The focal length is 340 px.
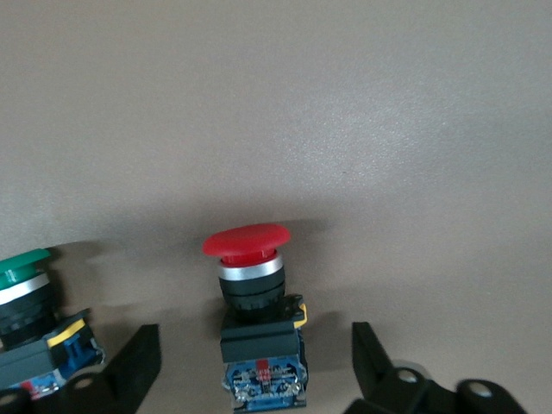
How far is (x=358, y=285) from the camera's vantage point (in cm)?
16.6

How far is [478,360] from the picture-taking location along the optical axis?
0.544 ft

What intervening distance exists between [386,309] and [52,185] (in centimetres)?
18.0

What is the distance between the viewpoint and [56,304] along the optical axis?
16.9 cm

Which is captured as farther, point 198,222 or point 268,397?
point 198,222

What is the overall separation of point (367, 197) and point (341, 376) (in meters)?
0.092

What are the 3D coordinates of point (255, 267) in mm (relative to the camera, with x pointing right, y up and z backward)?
(-10, -26, -145)

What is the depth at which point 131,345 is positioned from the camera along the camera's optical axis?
0.130 m

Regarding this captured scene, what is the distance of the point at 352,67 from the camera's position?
0.158m

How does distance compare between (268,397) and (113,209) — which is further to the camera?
(113,209)

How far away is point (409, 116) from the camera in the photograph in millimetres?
159

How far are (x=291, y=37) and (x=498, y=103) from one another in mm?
103

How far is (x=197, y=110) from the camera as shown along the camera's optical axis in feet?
0.533

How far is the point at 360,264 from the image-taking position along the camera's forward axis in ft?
0.541

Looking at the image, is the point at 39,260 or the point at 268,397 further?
the point at 39,260

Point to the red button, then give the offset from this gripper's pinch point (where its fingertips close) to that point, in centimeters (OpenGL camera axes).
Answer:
[248, 246], offset (-0.2, 4.3, 1.9)

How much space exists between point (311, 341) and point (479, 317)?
0.084m

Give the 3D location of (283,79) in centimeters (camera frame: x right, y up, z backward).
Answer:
(0.3, 6.2, -16.0)
